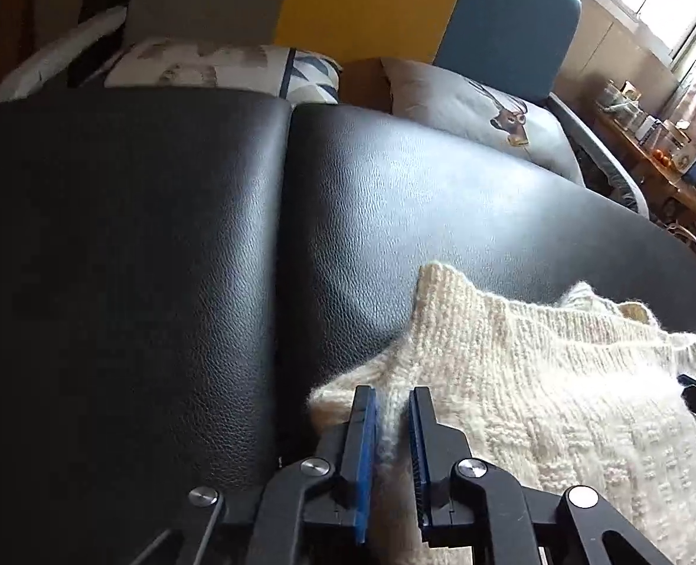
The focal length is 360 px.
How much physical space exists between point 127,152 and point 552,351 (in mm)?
321

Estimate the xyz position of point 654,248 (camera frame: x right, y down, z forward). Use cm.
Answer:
(46.8, -6.0, 40.8)

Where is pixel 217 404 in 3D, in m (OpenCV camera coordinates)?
(-0.059, 0.053, 0.147)

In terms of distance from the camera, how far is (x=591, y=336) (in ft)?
0.63

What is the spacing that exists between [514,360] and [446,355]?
0.132 ft

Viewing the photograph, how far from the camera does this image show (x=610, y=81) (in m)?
1.01

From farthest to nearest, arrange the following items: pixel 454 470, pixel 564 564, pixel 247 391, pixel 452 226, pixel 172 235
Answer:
pixel 452 226, pixel 172 235, pixel 247 391, pixel 454 470, pixel 564 564

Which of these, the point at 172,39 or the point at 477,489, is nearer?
the point at 477,489

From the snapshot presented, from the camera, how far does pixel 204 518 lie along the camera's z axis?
0.212 ft

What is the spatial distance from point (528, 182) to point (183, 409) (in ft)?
1.26

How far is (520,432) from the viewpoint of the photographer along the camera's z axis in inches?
5.23

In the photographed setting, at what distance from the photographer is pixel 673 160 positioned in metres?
0.98

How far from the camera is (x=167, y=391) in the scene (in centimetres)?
14.3

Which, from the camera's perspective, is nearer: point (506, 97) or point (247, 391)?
point (247, 391)

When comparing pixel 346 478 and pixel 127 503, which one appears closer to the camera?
pixel 346 478

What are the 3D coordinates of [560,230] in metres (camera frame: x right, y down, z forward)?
(0.213, -0.055, 0.320)

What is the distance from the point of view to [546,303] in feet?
0.80

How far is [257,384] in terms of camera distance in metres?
0.16

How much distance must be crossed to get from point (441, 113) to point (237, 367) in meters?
0.65

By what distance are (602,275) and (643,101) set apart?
1511 millimetres

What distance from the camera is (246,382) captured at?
0.16 m

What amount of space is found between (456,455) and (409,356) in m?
0.06

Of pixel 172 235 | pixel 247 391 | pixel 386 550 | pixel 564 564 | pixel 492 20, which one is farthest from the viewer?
pixel 492 20
